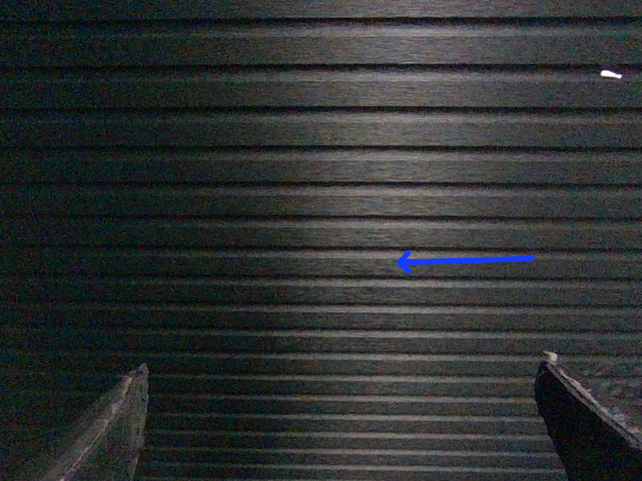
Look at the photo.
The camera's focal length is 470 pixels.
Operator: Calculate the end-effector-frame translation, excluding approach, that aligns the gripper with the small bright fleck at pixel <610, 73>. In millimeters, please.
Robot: right 164 millimeters / up 36 millimeters
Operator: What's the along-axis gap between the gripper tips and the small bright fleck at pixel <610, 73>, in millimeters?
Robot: approx. 209 millimeters
